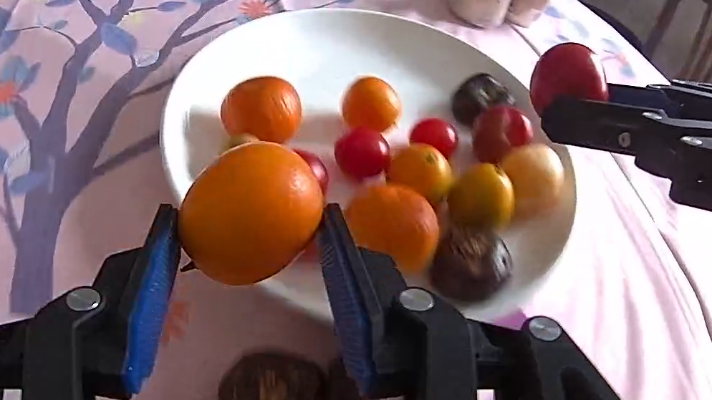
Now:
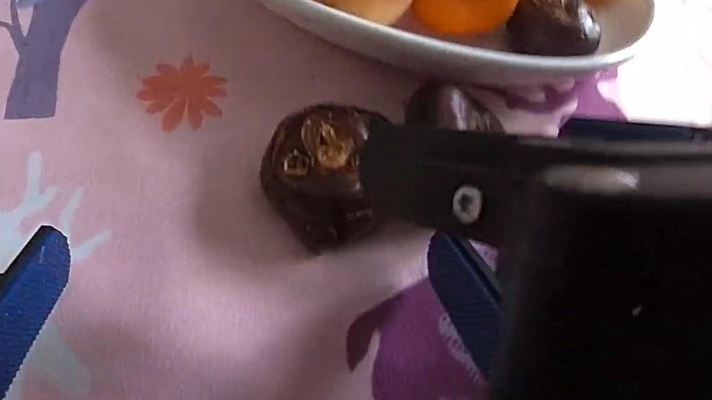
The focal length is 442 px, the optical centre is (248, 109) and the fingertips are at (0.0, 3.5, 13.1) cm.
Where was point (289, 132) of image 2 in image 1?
[236, 377]
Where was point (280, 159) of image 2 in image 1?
[228, 396]
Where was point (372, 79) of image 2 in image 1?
[306, 331]
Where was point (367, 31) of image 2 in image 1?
[297, 306]
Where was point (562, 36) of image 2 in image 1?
[474, 283]
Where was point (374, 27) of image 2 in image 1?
[302, 304]
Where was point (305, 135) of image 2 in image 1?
[251, 377]
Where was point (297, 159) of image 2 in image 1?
[243, 393]
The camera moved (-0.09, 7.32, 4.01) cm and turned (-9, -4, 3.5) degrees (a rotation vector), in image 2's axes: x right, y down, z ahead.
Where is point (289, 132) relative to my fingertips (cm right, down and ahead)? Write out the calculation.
In image 1: (236, 377)
Lens distortion: too large to triangulate
Depth by eye ≈ 12.8 cm
Right of the camera = (x - centre x) × depth / focal length = (289 - 248) × 12.8 / 442 = 1.2 cm
Down from the camera = (y - centre y) × depth / focal length = (132 - 109) × 12.8 / 442 = 0.7 cm
From the fingertips = (right, down, depth) - fingertips = (1.2, 0.7, 12.8) - (0.0, 3.5, 13.1) = (1.2, -2.8, -0.3) cm
Between the fingers? no
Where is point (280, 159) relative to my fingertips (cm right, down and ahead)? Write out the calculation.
In image 1: (228, 396)
Lens distortion: too large to triangulate
Depth by eye ≈ 12.3 cm
Right of the camera = (x - centre x) × depth / focal length = (280 - 248) × 12.3 / 442 = 0.9 cm
Down from the camera = (y - centre y) × depth / focal length = (159 - 109) × 12.3 / 442 = 1.4 cm
From the fingertips = (right, down, depth) - fingertips = (0.9, 1.4, 12.3) - (0.0, 3.5, 13.1) = (0.9, -2.1, -0.8) cm
Between the fingers? no
